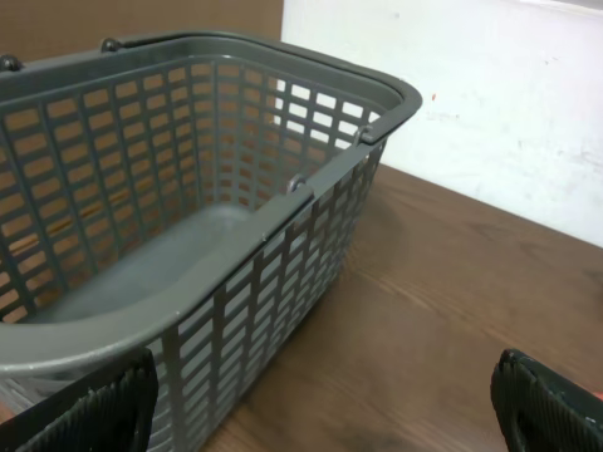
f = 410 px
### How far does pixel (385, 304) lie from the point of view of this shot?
approx. 552 mm

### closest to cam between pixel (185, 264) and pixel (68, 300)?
pixel (68, 300)

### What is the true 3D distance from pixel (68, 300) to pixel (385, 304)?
approx. 382 mm

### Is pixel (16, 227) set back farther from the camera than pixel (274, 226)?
yes

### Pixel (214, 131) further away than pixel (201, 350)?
yes

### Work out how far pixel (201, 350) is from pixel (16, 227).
approx. 254 mm

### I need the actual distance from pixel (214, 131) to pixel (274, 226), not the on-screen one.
approx. 377 mm

